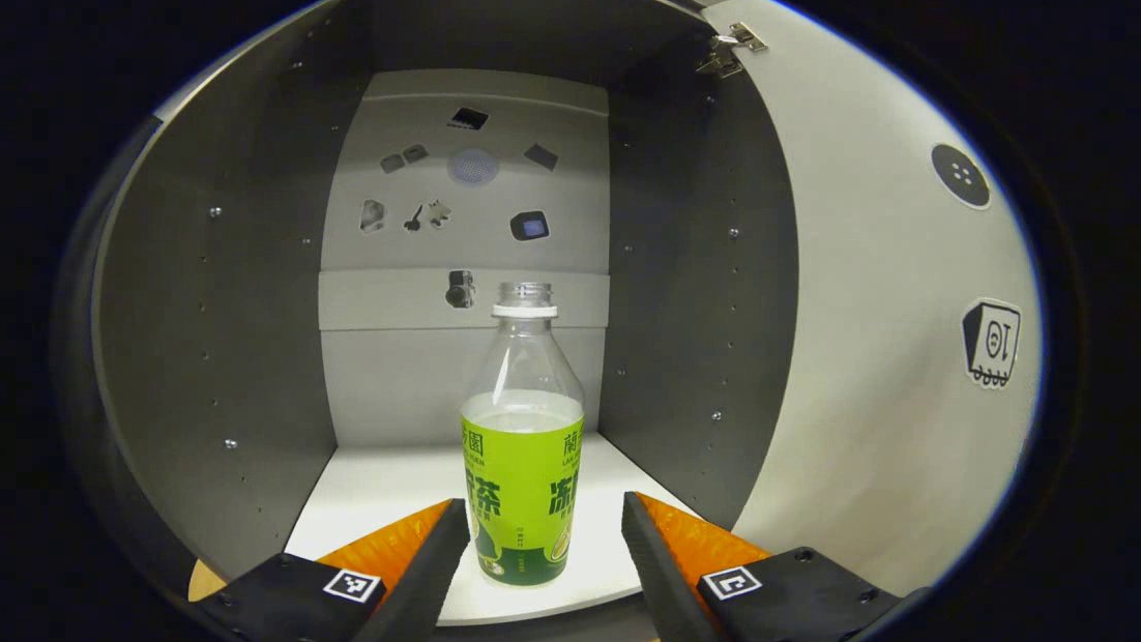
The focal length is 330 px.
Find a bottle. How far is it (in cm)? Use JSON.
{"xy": [525, 392], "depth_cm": 15.2}
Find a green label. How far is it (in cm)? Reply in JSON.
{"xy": [520, 465], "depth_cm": 13.9}
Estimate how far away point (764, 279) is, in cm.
18.2
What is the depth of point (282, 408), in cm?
21.6
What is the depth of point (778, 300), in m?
0.173
